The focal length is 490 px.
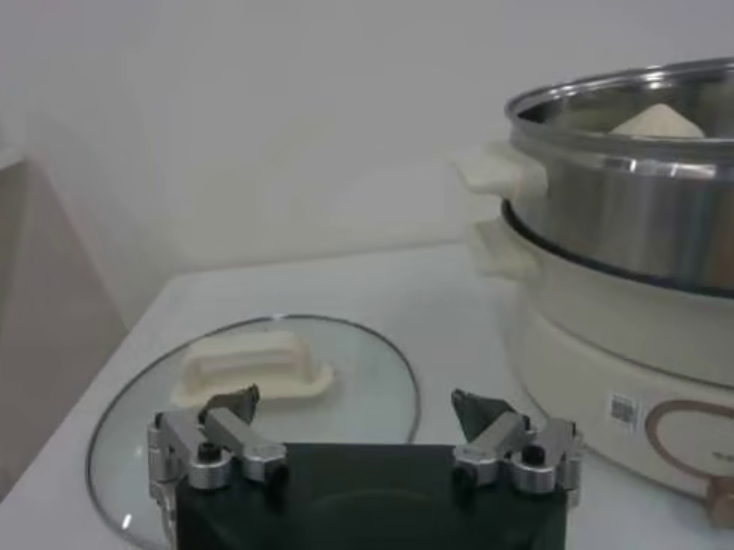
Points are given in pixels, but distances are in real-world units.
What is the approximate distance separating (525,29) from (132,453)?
0.599m

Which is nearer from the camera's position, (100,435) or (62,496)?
(62,496)

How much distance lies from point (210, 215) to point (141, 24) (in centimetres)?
24.8

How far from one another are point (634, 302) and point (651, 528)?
14.1 cm

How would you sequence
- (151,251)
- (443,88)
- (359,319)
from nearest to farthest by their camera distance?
(359,319), (443,88), (151,251)

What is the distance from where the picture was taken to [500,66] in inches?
23.23

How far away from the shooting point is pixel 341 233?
2.261 ft

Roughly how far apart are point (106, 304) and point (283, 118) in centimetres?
40.8

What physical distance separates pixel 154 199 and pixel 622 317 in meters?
0.601

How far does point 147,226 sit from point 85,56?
228 mm

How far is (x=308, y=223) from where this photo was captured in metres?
0.683

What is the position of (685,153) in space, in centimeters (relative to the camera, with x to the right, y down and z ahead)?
(14.2, -5.4, 22.6)

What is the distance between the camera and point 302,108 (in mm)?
616

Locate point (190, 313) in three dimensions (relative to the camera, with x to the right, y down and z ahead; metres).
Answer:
(-0.221, 0.047, 0.603)

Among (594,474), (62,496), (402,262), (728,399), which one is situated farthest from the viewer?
(402,262)

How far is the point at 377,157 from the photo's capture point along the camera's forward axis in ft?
2.104

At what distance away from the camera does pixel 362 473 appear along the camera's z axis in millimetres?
148

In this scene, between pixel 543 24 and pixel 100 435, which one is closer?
pixel 100 435

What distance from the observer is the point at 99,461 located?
1.312 feet

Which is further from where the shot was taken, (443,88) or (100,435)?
(443,88)

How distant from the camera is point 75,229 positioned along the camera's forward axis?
69.2 centimetres

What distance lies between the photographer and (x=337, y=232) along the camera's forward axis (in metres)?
0.688

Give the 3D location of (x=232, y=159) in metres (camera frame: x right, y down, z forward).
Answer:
(-0.180, -0.154, 0.645)
